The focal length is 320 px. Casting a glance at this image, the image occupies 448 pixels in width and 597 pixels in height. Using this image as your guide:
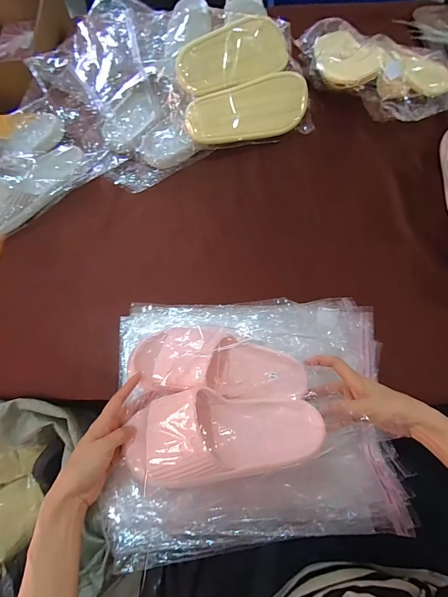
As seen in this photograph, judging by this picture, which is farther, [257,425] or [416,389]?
[416,389]

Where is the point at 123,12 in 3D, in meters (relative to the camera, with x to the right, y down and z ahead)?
(-0.259, -0.741, 0.831)

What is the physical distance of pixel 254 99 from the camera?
63.4 centimetres

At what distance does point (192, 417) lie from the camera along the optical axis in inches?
14.76

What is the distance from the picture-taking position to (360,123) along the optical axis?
0.673 metres

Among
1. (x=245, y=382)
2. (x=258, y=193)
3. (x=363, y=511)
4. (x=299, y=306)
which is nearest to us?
(x=363, y=511)

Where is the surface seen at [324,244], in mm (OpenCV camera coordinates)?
(188, -100, 599)

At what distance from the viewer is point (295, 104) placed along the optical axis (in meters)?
0.665

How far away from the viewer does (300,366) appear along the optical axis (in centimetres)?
48.3

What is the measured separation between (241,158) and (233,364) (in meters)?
0.441

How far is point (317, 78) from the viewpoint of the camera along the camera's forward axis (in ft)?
2.317

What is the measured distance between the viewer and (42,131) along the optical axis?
65.0 cm

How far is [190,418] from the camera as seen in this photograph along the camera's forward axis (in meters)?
0.374

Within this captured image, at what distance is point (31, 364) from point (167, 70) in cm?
58.3

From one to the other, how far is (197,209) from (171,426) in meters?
0.413

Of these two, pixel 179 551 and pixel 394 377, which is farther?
pixel 394 377

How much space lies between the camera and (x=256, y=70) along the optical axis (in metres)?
0.644

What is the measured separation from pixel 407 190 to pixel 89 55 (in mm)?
800

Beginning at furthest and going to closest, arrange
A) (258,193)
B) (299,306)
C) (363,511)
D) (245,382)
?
(258,193) > (299,306) > (245,382) > (363,511)

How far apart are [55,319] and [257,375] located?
1.176ft

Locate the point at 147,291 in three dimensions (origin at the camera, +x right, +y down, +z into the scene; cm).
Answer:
(-13.9, -1.2, 58.6)

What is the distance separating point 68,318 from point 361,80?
2.285 ft

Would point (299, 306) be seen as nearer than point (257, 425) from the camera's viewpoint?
No
